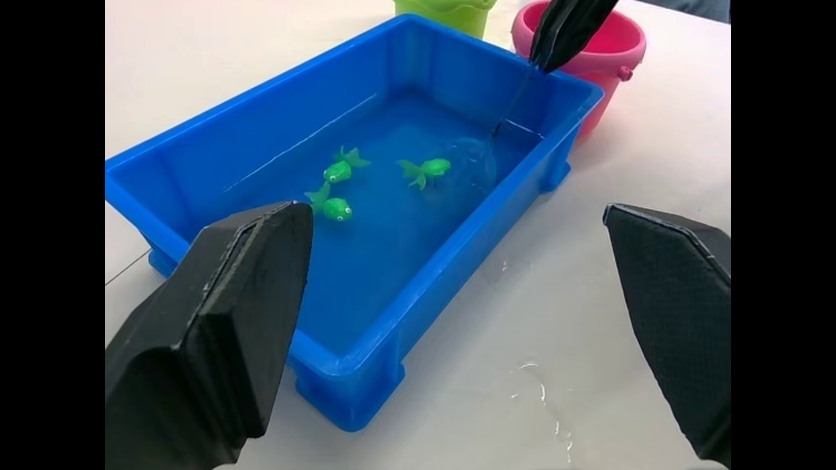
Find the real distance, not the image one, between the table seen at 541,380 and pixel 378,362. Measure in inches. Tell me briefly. About 3.9 inches.
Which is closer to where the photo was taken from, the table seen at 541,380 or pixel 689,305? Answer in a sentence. Pixel 689,305 is closest.
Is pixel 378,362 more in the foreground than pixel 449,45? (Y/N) Y
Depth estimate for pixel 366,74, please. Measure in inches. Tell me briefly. Somewhere near 14.8 inches.
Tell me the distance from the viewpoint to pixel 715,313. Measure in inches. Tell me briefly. About 2.4 inches from the camera.
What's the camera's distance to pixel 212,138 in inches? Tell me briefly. Close to 10.9 inches.
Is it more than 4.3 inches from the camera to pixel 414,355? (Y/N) Y
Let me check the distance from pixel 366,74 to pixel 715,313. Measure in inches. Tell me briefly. Straight line: 14.1 inches.
